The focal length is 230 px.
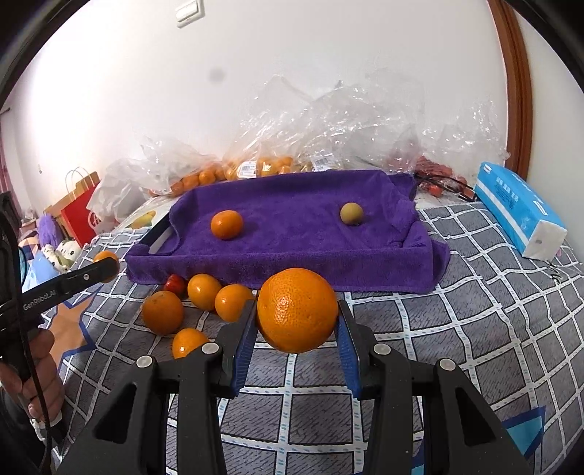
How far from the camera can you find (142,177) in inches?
15.00

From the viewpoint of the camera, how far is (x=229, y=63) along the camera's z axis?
382 millimetres

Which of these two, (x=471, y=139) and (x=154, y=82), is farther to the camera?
(x=154, y=82)

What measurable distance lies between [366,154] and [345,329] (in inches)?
13.06

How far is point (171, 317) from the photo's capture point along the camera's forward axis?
0.538 ft

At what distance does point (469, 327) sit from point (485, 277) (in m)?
0.07

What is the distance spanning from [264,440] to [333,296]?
0.317ft

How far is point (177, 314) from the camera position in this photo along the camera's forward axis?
16.9 centimetres

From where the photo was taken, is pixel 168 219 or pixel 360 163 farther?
pixel 360 163

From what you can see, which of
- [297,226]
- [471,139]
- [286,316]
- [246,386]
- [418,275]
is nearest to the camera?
[286,316]

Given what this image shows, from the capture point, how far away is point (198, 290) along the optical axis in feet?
0.59

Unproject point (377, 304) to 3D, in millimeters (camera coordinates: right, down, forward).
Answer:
(66, 45, 171)

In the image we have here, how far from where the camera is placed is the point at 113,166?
0.47 m

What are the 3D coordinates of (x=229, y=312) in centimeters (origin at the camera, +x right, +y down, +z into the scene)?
(-5.2, 4.9, 16.5)

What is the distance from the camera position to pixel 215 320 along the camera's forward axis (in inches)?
7.10

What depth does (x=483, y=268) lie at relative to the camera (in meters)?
0.17

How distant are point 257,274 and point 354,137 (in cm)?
28.1

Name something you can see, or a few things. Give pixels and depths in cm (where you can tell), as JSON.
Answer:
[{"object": "small greenish fruit", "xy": [351, 213], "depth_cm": 25.1}, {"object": "small red fruit", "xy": [175, 283], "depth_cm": 20.0}, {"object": "blue tissue pack", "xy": [518, 208]}]
